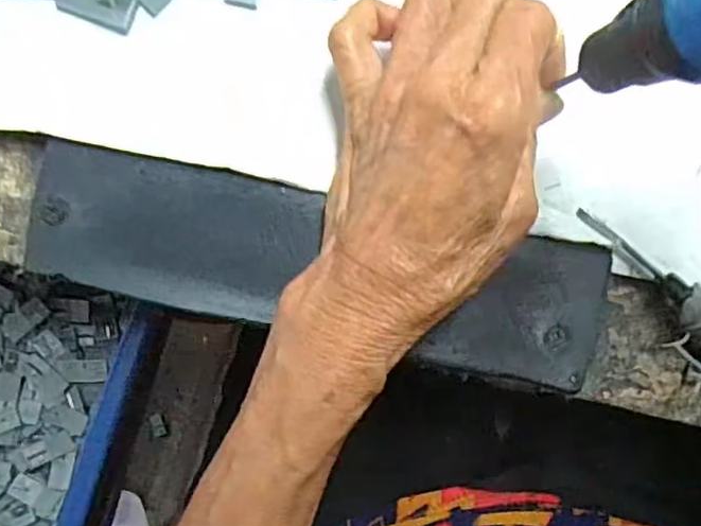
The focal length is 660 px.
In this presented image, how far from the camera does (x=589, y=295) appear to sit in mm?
250

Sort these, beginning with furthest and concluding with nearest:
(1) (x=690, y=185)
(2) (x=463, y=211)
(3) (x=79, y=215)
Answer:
(1) (x=690, y=185), (3) (x=79, y=215), (2) (x=463, y=211)

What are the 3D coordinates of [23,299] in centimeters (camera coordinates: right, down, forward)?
(-19.3, 2.3, 39.0)

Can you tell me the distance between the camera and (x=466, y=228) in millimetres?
199

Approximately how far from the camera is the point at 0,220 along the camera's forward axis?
0.251m

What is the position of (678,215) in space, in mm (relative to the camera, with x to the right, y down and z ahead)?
(132, -18, 266)

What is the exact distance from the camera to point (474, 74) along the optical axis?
197mm

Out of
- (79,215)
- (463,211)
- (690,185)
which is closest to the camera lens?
(463,211)

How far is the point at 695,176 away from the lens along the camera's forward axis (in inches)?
10.49

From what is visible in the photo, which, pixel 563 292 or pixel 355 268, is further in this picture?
pixel 563 292

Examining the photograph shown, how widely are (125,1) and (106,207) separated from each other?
8.1cm

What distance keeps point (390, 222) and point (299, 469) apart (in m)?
0.083

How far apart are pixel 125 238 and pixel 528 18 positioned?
15.2cm

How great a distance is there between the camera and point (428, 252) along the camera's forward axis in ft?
0.652

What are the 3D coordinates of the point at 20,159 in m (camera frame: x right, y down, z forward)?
(-0.123, -0.037, 0.253)

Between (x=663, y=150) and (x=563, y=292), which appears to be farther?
(x=663, y=150)

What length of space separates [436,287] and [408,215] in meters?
0.024

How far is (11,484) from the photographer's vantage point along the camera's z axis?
0.379 meters

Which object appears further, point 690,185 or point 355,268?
point 690,185

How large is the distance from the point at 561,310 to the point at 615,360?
35mm

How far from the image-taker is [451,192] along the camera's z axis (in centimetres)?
19.5

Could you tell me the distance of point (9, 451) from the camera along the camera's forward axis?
1.243ft

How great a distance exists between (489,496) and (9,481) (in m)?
0.279
